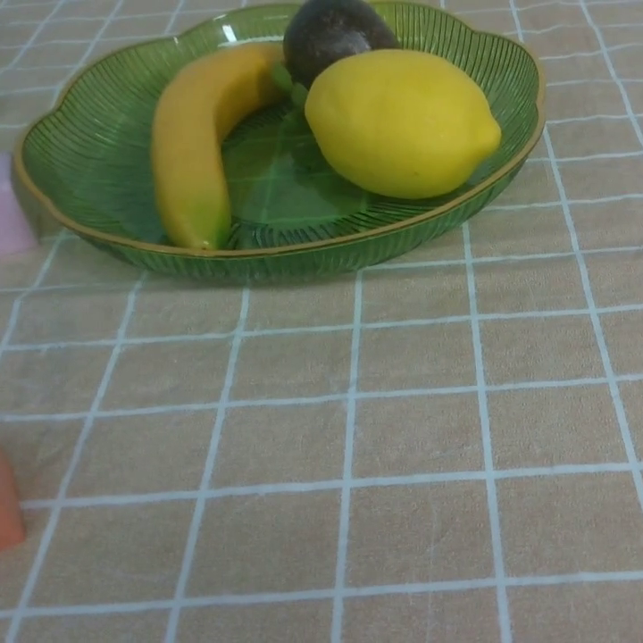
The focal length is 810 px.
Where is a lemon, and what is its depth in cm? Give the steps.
Position in the image: (396, 108)
Opposite edges: (325, 159), (477, 86)
Size in pixels = √((477 - 325)² + (159 - 86)²) = 169 px
Actual size ≈ 7.9 cm
Depth = focal length × actual size / size in pixels = 810 × 7.9 / 169 = 37.9 cm
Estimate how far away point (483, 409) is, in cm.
29.1
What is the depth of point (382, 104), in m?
0.35
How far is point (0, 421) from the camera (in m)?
0.30
